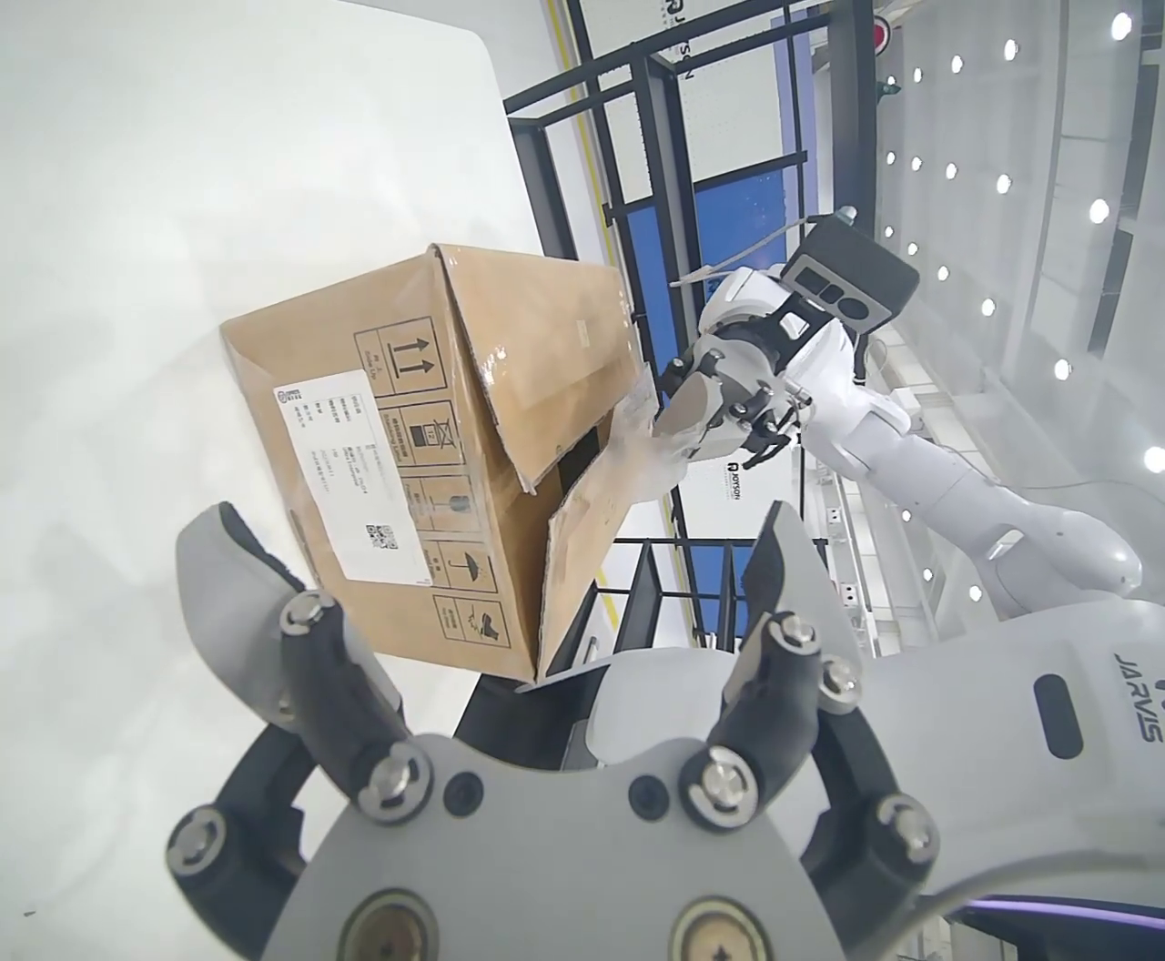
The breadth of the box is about 22.0 cm.
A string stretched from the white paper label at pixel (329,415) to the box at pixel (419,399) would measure 6.4 cm.
